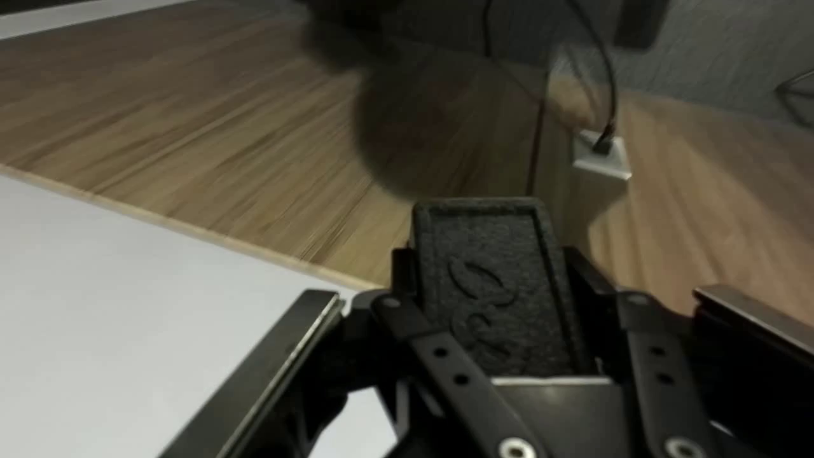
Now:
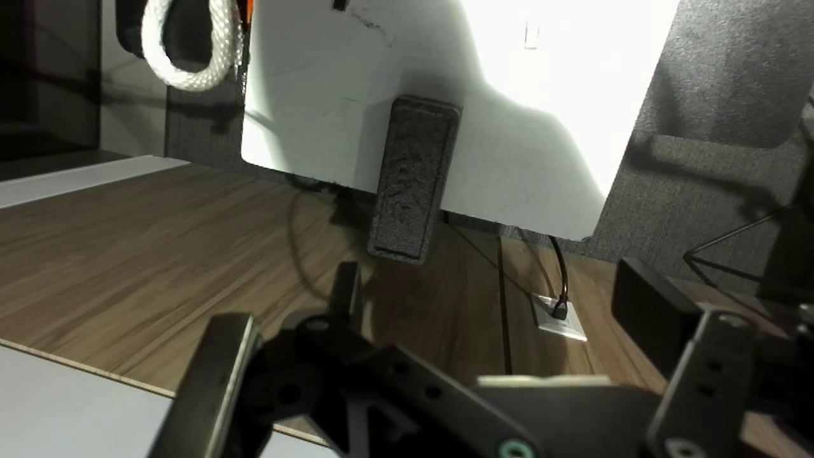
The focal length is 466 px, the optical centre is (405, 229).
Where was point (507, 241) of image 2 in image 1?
[556, 77]
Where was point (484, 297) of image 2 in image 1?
[516, 132]
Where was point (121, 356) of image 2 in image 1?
[99, 177]
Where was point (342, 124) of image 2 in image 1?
out of view
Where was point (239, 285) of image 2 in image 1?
[236, 115]
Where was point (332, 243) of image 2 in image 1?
[348, 76]
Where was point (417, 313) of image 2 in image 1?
[432, 146]
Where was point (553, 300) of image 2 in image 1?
[597, 133]
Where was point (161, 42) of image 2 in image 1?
out of view
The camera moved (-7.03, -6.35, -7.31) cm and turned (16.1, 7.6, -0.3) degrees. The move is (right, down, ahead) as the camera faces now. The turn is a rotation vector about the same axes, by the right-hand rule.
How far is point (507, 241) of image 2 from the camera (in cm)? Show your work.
Match in image 1: (556, 77)
Lens distortion: small
With the camera's turn undone = (556, 77) rotated by (-16.1, -7.6, 0.3) degrees = (485, 216)
Disparity in y = 216 - 241 = -25 px
Pixels from centre = 216 - 229 = -13 px
Depth = (focal length * move down - pixels from centre * move ahead) / disparity = (466 * (-6.35) - (-13) * (-7.31)) / (-25) = (-2959.1 - 95.03) / (-25) = -3054.13 / (-25) = 122.2 cm
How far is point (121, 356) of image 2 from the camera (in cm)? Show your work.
Match in image 1: (99, 177)
Lens distortion: small
With the camera's turn undone = (99, 177) rotated by (-16.1, -7.6, 0.3) degrees = (-2, 309)
Disparity in x = -2 - 121 = -123 px
Pixels from centre = -2 - 405 = -407 px
Depth = (focal length * move right - pixels from centre * move ahead) / disparity = (466 * (-7.03) - (-407) * (-7.31)) / (-123) = (-3275.98 - 2975.17) / (-123) = -6251.15 / (-123) = 50.8 cm
